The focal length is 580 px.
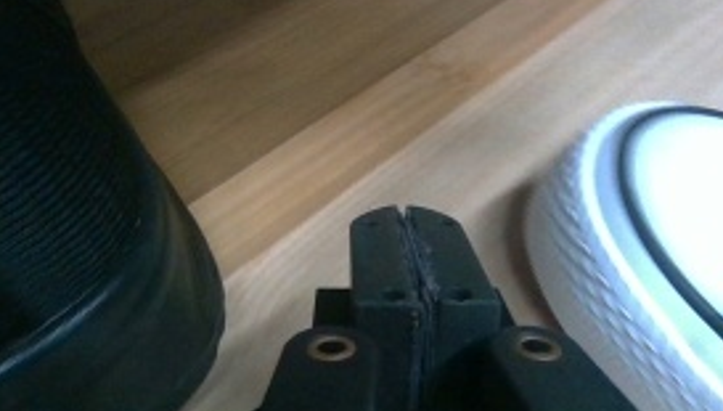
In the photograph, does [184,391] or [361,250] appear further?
[184,391]

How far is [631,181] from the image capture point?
0.123 meters

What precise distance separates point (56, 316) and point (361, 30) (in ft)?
0.526

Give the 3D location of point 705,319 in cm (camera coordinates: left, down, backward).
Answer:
(-6.5, 2.2, -10.8)

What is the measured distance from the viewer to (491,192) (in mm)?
175

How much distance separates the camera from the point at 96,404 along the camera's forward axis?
99mm

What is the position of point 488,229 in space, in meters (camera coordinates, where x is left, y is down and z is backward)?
(-0.037, 0.007, -0.167)

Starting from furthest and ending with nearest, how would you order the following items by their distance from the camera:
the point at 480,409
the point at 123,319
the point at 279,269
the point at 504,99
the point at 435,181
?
1. the point at 504,99
2. the point at 435,181
3. the point at 279,269
4. the point at 123,319
5. the point at 480,409

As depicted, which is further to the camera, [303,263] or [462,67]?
[462,67]

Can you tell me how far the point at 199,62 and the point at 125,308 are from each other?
129 mm

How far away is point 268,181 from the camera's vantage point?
17.0 centimetres

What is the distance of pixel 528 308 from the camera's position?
0.497 feet

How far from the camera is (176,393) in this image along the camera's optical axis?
0.114 meters

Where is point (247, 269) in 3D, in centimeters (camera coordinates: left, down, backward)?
(3.1, 1.7, -15.6)

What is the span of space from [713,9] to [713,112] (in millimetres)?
124

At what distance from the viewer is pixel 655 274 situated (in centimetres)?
11.3

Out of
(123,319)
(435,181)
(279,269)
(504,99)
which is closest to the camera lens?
(123,319)

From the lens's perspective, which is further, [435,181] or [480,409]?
[435,181]

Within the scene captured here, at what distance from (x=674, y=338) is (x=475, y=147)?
0.297ft

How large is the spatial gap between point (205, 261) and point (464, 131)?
0.099m

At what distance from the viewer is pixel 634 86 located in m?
0.208

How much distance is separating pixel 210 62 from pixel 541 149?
0.386 ft

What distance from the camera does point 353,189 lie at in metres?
0.174
